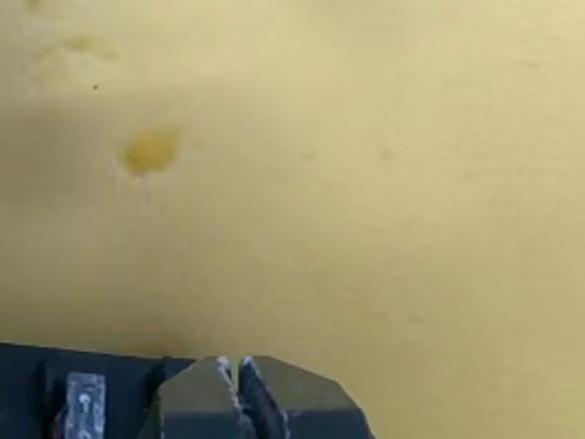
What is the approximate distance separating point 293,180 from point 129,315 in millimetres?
40

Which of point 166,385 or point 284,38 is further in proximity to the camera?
point 284,38

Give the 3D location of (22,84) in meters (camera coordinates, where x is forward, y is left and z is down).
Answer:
(0.168, 0.054, -0.027)

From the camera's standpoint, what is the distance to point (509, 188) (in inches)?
6.24

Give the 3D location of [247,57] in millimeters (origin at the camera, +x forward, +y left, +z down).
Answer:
(177, 9, -32)

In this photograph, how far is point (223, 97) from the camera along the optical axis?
0.554 feet

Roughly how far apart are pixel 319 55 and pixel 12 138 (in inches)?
2.51

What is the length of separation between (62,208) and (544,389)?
0.277 feet

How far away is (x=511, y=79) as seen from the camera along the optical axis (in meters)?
0.178

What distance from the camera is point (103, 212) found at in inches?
5.86

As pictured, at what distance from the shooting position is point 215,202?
15.2cm

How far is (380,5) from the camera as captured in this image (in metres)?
0.190

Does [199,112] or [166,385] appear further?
[199,112]

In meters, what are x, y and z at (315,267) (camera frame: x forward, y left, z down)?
(0.144, -0.004, 0.008)

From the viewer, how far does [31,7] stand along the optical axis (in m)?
0.183

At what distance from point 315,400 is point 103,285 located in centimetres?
6.5

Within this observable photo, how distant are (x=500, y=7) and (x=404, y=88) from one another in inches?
1.34

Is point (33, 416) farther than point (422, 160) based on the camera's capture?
No

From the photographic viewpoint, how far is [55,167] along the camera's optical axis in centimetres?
15.5

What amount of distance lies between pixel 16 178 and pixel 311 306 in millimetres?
59

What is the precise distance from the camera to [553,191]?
0.522 feet
